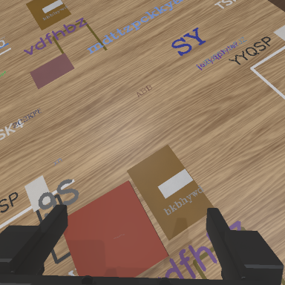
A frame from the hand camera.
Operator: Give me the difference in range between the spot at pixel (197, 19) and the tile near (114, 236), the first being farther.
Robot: 0.105 meters
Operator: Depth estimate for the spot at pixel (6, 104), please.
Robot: 0.332 meters
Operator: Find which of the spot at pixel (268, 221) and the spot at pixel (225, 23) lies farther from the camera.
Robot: the spot at pixel (225, 23)
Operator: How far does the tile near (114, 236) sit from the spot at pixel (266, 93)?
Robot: 0.238 meters
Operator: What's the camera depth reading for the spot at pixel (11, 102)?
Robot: 0.332 meters
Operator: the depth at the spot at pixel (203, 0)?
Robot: 0.349 meters
